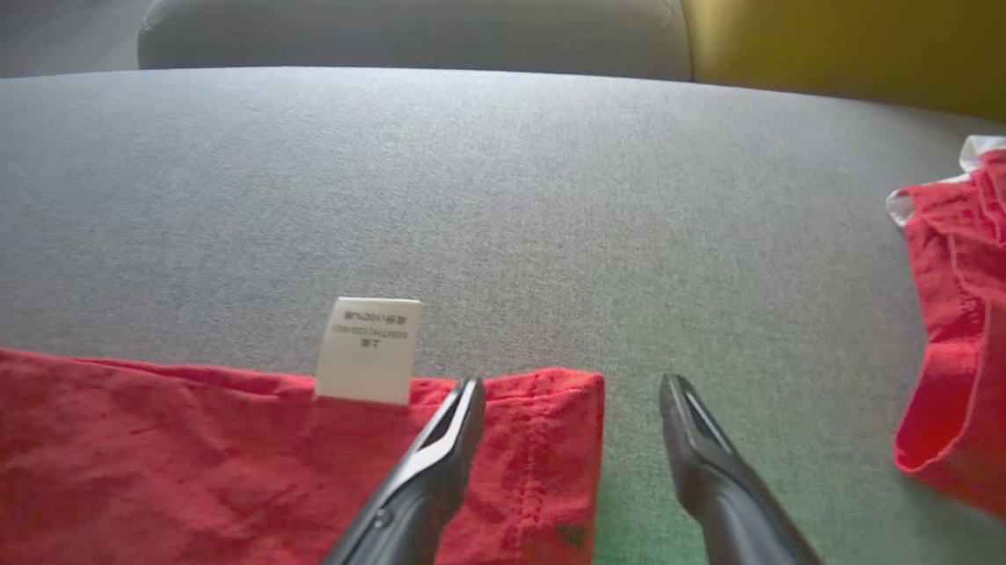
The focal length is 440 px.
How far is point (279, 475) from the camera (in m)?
0.117
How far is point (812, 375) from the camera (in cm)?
14.6
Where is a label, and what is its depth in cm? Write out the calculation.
Location: (368, 350)
Edge pixels: (362, 400), (373, 298)
Size in pixels = sqrt((373 - 362)^2 + (400 - 298)^2) = 103 px
Real size ≈ 3.1 cm
Depth = focal length * real size / size in pixels = 440 * 3.1 / 103 = 13.2 cm
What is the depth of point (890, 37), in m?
0.339
